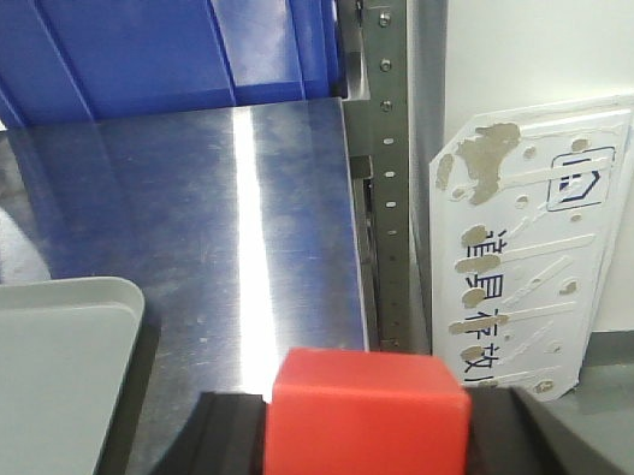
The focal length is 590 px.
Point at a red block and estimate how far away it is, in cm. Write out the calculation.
Location: (367, 432)
Opposite edges: (265, 460), (463, 472)
Size in pixels = sqrt((463 - 265)**2 + (472 - 460)**2) = 198 px
True size ~ 3.2 cm
Depth = focal length * true size / size in pixels = 590 * 3.2 / 198 = 9.5 cm
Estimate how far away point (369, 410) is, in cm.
9.4
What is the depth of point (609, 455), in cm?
109.2
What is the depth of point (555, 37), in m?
0.749
